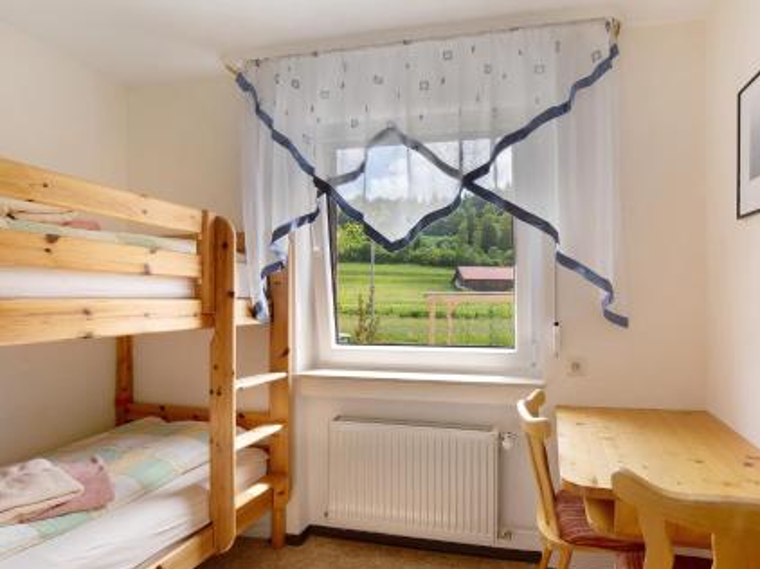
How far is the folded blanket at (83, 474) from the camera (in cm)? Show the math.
Opposite edges: (20, 520), (108, 504)
Actual size ~ 30.9 cm
Apparent size = sqrt((108 - 20)**2 + (520 - 504)**2) = 89 px
Focal length ~ 490 px
Distance from the camera = focal length * actual size / apparent size = 490 * 30.9 / 89 = 170.1 cm
